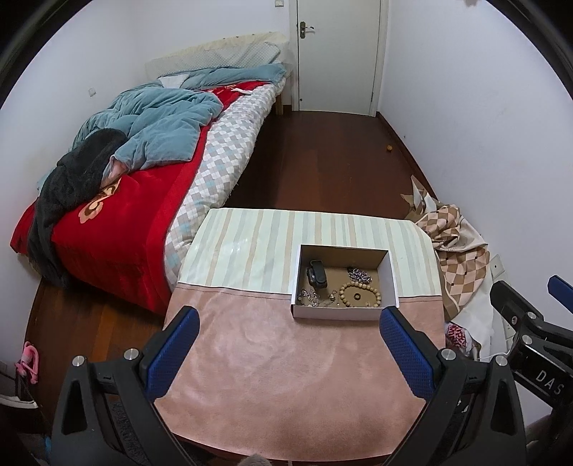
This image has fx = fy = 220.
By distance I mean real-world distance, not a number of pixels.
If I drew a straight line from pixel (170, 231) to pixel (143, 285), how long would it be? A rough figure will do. Estimated: 8 inches.
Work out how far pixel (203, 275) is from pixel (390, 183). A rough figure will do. They're about 51 inches apart.
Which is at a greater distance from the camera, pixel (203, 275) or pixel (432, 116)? Pixel (432, 116) is more distant.
